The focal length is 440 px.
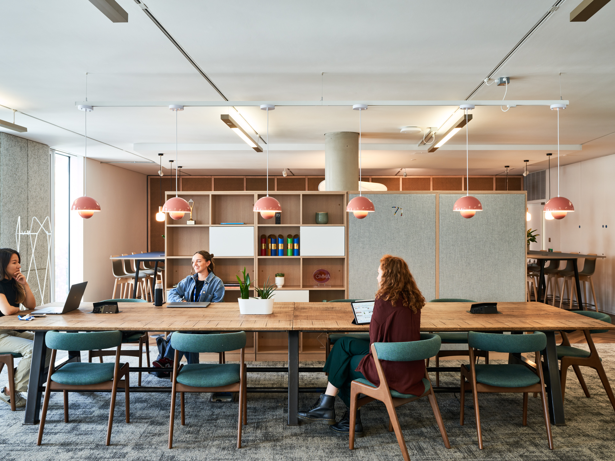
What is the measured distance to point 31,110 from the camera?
17.7ft

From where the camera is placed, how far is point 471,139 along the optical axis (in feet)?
23.7

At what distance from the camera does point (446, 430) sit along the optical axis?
3.45 meters

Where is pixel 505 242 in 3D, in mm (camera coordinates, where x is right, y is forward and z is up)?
(2613, 5799, -163)

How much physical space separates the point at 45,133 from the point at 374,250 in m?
5.17

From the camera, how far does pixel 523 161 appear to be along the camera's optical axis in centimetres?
937

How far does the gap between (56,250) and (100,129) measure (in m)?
3.13

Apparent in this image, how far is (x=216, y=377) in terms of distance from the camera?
3246 mm

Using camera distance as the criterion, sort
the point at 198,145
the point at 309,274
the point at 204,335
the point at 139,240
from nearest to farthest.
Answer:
1. the point at 204,335
2. the point at 309,274
3. the point at 198,145
4. the point at 139,240

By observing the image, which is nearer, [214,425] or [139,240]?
[214,425]

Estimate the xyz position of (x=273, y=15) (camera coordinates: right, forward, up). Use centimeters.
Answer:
(-24, 301, 147)

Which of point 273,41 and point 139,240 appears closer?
point 273,41

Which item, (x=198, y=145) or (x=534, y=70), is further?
(x=198, y=145)

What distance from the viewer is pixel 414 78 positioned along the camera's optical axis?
4235 mm

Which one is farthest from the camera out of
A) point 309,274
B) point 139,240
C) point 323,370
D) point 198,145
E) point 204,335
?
point 139,240

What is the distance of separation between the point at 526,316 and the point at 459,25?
2.47 metres

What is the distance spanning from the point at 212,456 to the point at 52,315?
78.2 inches

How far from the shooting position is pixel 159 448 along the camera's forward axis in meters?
3.14

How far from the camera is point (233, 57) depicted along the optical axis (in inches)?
147

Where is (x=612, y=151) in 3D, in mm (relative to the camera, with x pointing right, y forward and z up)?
(5680, 8207, 1465)

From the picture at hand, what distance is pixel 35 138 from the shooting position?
6982mm

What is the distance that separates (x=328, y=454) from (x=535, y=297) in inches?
301

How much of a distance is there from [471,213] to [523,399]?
70.2 inches
